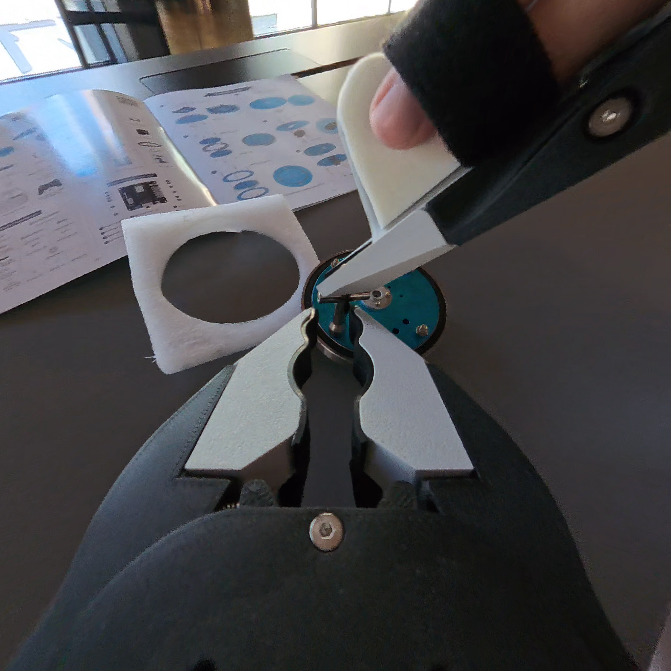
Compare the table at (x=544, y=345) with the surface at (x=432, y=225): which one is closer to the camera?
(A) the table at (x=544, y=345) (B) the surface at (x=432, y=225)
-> B
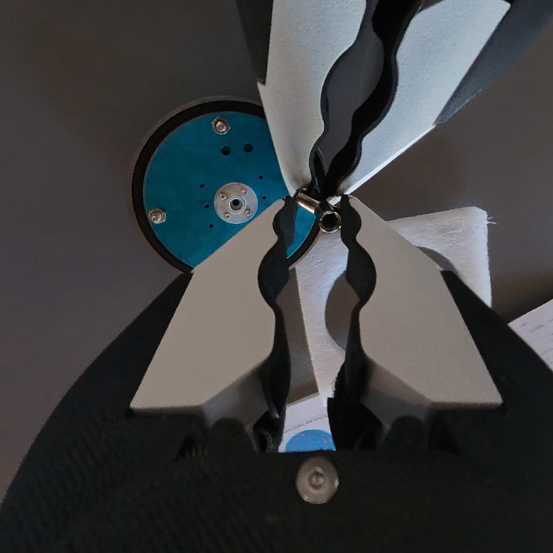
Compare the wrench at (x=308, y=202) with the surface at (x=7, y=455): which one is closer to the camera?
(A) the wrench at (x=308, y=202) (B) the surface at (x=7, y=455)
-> A
